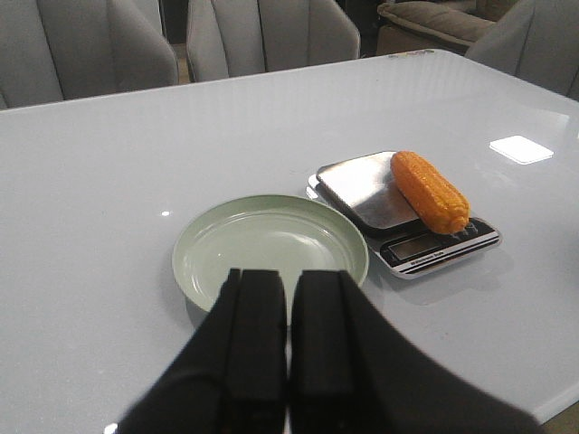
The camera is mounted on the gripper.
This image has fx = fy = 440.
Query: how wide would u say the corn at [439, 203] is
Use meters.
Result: 0.045 meters.
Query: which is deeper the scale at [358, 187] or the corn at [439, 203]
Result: The scale.
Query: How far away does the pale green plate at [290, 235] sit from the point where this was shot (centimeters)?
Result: 50.5 centimeters.
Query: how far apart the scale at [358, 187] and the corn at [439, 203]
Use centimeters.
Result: 10.9 centimeters.
